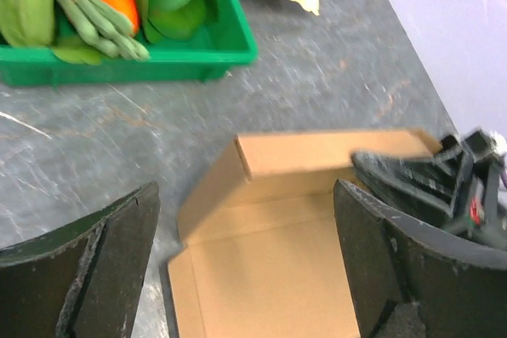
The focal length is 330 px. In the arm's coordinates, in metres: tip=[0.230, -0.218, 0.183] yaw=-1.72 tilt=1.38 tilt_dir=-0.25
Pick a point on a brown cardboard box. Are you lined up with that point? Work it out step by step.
Brown cardboard box: pixel (259, 278)
Going straight down, the gripper lands at: (146, 253)
Offset right in the image ≈ 0.111 m
Offset up in the image ≈ -0.015 m
Image right, in the arm's axes = (cos(yaw), sin(yaw)) = (cos(-1.72), sin(-1.72)) = (-0.149, -0.989)
Image up, in the arm's axes = (-sin(yaw), cos(yaw)) = (0.989, -0.149)
Move = offset right × image right + offset up × image up = 0.111 × (-0.149, -0.989) + (-0.015) × (0.989, -0.149) = (-0.031, -0.108) m
New position = tip + move = (0.230, -0.218) + (-0.031, -0.108) = (0.199, -0.326) m
Length of the move = √((-0.031)² + (-0.108)²) = 0.112 m
Lined up (within 0.02 m)? 0.112 ≥ 0.02, so no
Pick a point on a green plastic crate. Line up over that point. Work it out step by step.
Green plastic crate: pixel (223, 44)
Going straight down, the gripper lands at: (146, 253)
Offset right in the image ≈ 0.049 m
Offset up in the image ≈ 0.239 m
Image right, in the arm's axes = (cos(yaw), sin(yaw)) = (cos(-1.72), sin(-1.72)) = (-0.149, -0.989)
Image up, in the arm's axes = (-sin(yaw), cos(yaw)) = (0.989, -0.149)
Move = offset right × image right + offset up × image up = 0.049 × (-0.149, -0.989) + 0.239 × (0.989, -0.149) = (0.229, -0.084) m
New position = tip + move = (0.230, -0.218) + (0.229, -0.084) = (0.459, -0.302) m
Length of the move = √(0.229² + (-0.084)²) = 0.244 m
Lined up before moving (within 0.02 m)? 0.244 ≥ 0.02, so no
